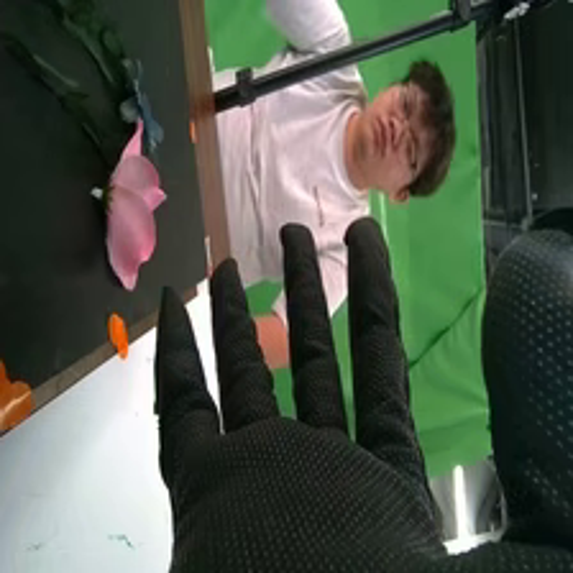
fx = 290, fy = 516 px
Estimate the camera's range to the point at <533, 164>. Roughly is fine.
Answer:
228 cm
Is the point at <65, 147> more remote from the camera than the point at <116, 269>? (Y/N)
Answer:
N
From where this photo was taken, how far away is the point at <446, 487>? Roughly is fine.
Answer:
289 cm
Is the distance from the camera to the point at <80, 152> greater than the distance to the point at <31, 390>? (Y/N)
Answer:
Y
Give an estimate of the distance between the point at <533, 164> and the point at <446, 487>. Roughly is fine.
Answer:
183 cm
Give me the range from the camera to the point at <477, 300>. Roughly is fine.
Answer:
143 cm
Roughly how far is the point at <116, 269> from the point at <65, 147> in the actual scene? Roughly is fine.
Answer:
5 cm
